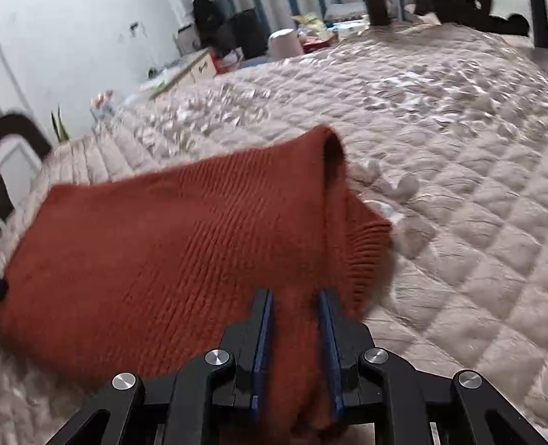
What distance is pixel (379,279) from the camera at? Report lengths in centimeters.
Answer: Roughly 15.0 centimeters.
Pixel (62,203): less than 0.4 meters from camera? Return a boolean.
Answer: True
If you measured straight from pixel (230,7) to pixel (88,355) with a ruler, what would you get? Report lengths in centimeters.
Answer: Roughly 447.0 centimeters.
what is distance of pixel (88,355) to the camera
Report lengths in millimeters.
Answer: Roughly 130 millimeters.
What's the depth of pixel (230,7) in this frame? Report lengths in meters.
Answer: Roughly 3.416 meters.
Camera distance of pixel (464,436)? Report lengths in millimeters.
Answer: Roughly 47 millimeters.
